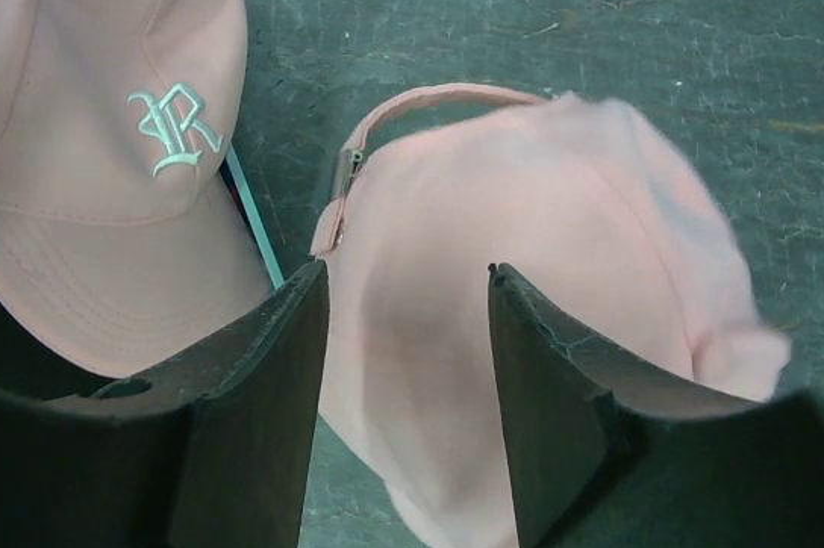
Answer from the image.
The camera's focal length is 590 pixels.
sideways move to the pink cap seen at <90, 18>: Left: 13.1 centimetres
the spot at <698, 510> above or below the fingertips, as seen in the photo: Below
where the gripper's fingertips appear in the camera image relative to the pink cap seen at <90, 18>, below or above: Below
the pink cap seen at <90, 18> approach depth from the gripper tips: 13.5 centimetres
